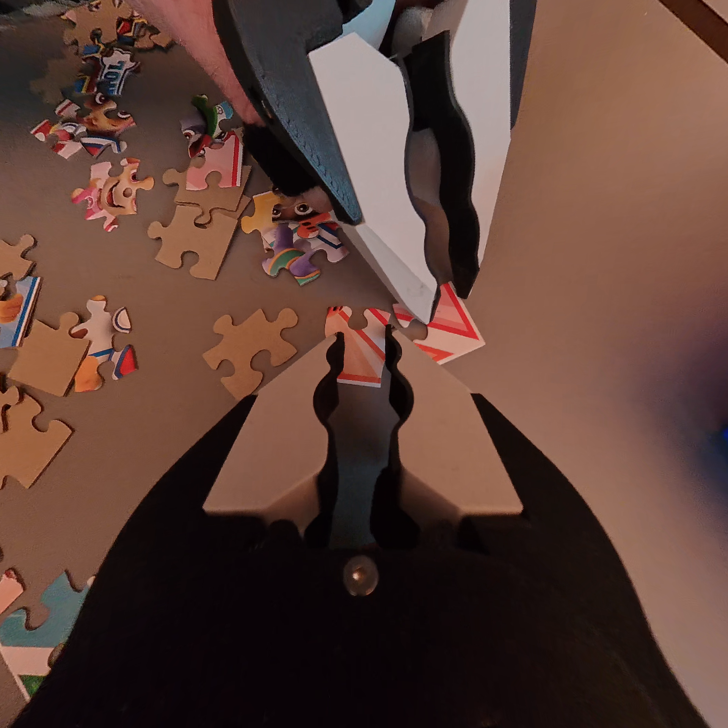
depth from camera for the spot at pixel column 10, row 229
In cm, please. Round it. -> 19 cm.
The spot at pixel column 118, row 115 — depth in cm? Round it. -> 20 cm.
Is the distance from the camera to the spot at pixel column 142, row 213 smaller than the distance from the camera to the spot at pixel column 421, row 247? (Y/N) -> N.
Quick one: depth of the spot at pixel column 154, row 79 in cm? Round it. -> 21 cm.
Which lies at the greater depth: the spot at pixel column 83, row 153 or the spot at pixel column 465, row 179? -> The spot at pixel column 83, row 153.
